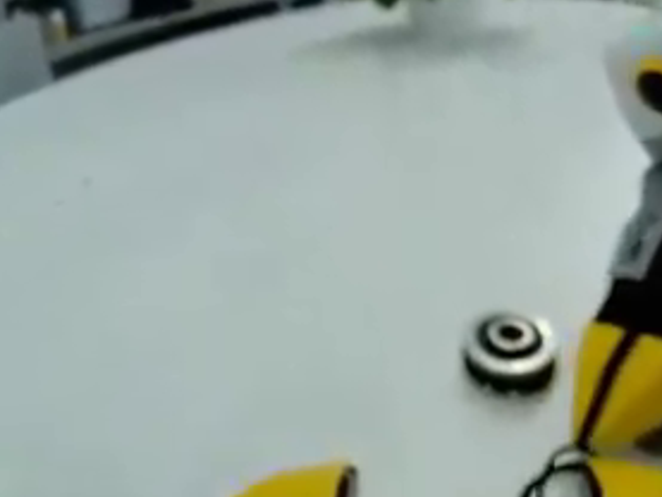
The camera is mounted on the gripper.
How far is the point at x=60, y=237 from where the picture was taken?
About 0.376 m from the camera.
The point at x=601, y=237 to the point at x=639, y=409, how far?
Looks like 0.185 m.
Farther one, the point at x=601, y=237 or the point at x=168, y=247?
I think the point at x=168, y=247.
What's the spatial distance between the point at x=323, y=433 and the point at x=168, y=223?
Straight line: 0.225 m.
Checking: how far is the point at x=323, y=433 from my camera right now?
Its depth is about 0.209 m.
